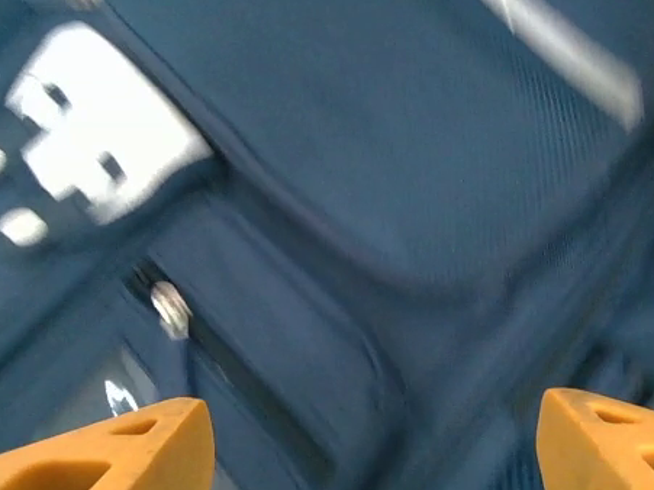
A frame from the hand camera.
Seen from the camera, the spot at pixel <560, 302> lies at a depth of 182mm.
In the real scene, the spot at pixel <229, 244> and the spot at pixel <68, 237> are separated by 79mm, point to point.
From where the picture was taken, the spot at pixel <282, 479> is about 191mm away.
Of the two, the spot at pixel <232, 487> and the spot at pixel <226, 121>, the farther is the spot at pixel <226, 121>.
The estimated depth of the spot at pixel <55, 393> from the camera is 229mm.
